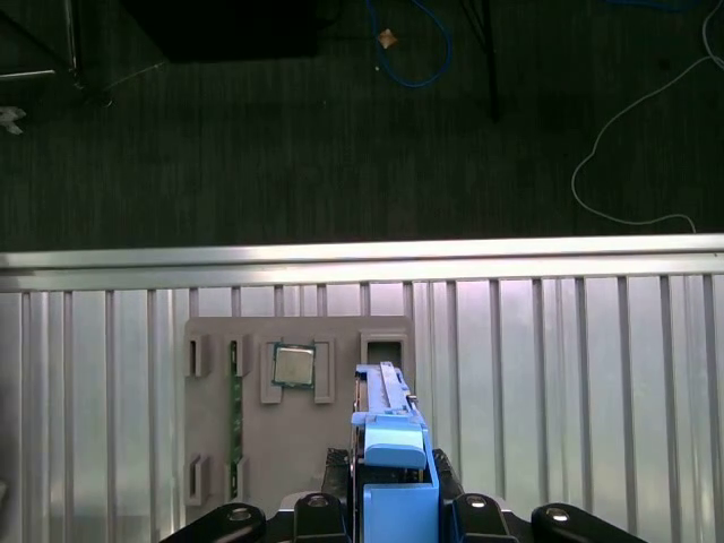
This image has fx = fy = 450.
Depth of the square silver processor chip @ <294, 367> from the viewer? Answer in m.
Approximately 0.394 m.

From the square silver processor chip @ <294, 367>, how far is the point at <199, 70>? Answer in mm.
~1143 mm

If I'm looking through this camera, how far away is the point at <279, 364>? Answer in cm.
Depth: 39.4 cm.

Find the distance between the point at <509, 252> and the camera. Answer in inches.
I'd estimate 16.2 in.

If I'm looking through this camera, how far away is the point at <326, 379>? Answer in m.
Roughly 0.398 m from the viewpoint.

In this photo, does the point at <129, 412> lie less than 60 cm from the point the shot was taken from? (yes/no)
yes

